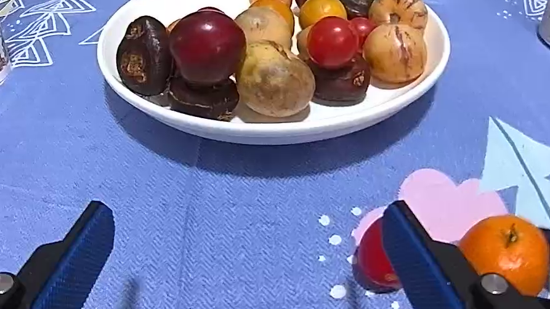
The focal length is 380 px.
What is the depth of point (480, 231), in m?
0.126
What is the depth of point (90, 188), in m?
0.196
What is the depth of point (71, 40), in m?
0.334
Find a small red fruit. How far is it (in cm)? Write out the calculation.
Location: (332, 40)
Edge pixels: (318, 20), (345, 65)
Size in pixels = sqrt((345 - 318)^2 + (65 - 20)^2) = 52 px
Physical size: about 2.9 cm
Depth = focal length * physical size / size in pixels = 380 * 2.9 / 52 = 21.2 cm
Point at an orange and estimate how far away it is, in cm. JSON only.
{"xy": [507, 246], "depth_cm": 11.3}
